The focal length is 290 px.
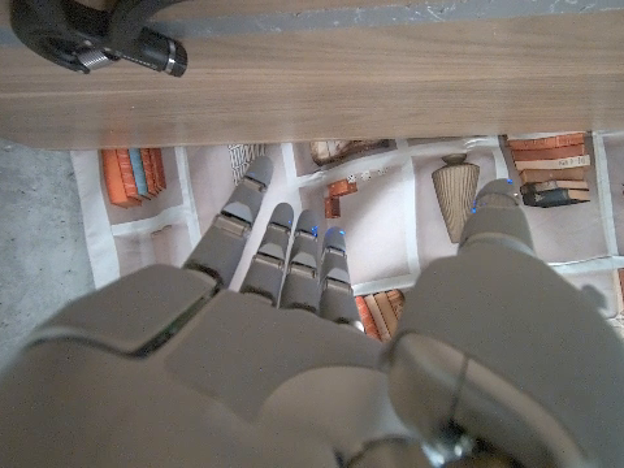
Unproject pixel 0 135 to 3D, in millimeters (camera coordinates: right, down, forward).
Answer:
(-430, -125, 436)

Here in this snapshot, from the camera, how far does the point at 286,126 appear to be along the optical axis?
0.412 meters

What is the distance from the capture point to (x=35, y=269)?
483mm

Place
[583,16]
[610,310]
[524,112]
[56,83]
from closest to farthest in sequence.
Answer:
[583,16], [56,83], [524,112], [610,310]

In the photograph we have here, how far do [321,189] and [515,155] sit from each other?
31.9 centimetres

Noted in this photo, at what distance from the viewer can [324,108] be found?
36.2 cm

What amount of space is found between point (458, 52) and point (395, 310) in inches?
13.40

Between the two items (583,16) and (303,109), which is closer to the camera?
(583,16)

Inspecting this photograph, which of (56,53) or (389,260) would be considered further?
(389,260)

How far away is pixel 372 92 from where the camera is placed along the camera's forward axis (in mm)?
324

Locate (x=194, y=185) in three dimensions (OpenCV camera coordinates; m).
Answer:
(-0.191, -0.074, 0.493)

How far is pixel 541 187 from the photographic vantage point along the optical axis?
44.3 centimetres

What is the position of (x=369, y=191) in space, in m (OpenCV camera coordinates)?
(0.096, -0.063, 0.467)

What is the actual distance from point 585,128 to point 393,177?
0.303 meters

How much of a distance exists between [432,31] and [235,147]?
34.4 centimetres

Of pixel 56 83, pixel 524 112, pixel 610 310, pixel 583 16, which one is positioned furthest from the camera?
pixel 610 310

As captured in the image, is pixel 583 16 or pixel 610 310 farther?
pixel 610 310

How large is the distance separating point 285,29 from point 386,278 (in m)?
0.361

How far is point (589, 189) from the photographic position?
443 millimetres

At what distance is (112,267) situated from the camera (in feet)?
1.709

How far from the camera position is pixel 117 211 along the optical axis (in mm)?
521

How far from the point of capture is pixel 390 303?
0.472m

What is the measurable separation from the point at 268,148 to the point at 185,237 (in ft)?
0.632
